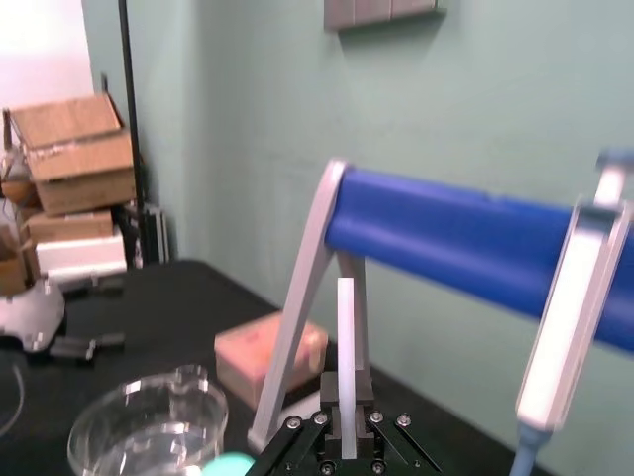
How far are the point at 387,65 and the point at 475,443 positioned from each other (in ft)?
2.114

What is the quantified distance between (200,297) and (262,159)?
1.786 feet

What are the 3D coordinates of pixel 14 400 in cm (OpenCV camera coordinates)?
(-33.7, 17.1, 42.6)

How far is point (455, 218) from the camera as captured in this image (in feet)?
0.879

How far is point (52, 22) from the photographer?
208.5cm

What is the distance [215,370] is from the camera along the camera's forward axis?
1.611ft

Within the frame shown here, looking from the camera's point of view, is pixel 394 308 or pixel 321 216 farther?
pixel 394 308

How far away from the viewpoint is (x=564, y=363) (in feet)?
0.637

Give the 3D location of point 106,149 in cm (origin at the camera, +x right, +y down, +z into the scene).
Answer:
(-92.3, -40.9, 166.7)

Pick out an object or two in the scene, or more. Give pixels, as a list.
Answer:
- rod (347, 326)

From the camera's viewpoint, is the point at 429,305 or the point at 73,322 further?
the point at 429,305

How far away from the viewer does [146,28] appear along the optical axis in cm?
156.0

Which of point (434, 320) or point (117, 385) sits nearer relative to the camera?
point (117, 385)

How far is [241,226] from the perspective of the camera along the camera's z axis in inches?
49.61

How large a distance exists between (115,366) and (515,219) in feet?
1.592

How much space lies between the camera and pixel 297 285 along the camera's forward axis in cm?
35.6

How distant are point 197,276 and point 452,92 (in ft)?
1.883

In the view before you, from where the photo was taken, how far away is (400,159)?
75.6 cm
